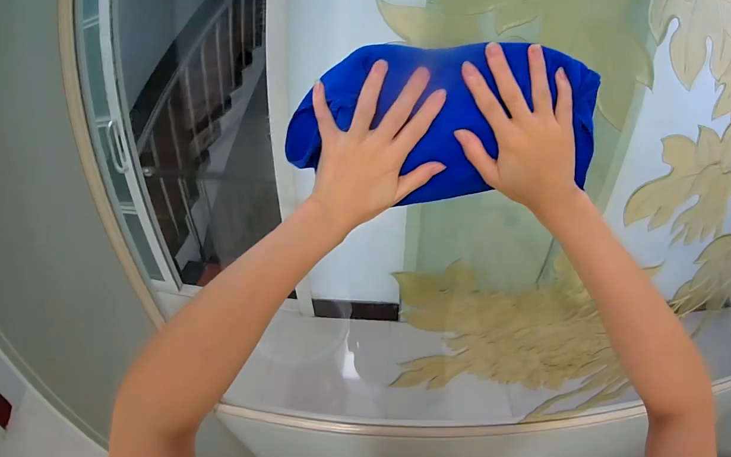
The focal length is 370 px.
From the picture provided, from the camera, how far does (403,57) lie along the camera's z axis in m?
0.28

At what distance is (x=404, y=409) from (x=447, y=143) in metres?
1.54

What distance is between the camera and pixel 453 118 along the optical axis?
1.010ft

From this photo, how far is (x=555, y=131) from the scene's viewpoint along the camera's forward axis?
29.0 cm

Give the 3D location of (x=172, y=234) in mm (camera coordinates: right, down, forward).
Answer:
(-1334, 43, 2253)

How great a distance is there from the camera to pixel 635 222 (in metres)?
0.36

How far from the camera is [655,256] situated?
0.38 m

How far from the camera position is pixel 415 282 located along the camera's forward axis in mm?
1441

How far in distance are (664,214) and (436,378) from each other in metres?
0.45

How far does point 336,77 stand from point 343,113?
33 mm

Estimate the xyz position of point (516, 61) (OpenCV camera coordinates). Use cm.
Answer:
(12.2, -14.3, 26.8)

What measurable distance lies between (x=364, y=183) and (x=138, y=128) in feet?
6.91

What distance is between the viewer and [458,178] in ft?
1.10

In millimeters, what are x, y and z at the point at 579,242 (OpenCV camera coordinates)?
(189, 14, 287)

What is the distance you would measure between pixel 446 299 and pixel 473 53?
1.22 m

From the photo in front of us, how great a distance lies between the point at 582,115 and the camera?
279 mm

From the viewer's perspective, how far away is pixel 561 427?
0.70 metres
